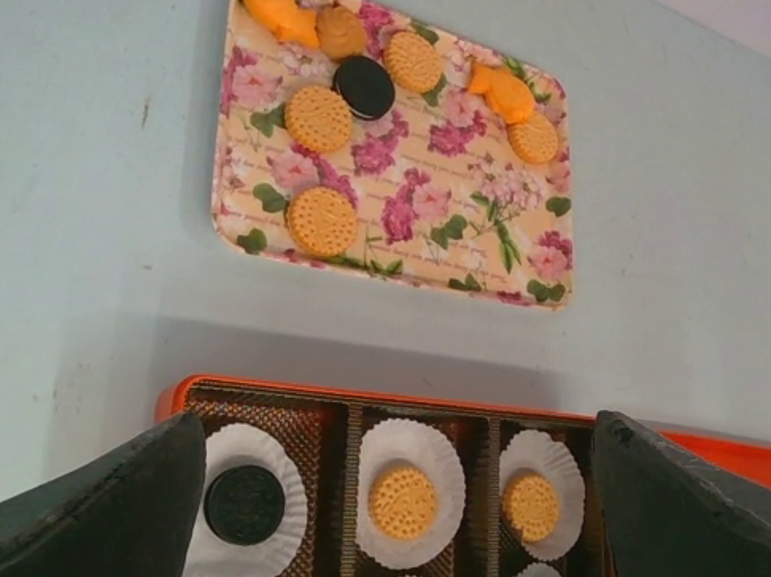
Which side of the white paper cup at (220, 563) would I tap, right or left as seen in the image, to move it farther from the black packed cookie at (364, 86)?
Right
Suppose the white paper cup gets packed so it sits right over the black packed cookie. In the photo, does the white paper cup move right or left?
Right
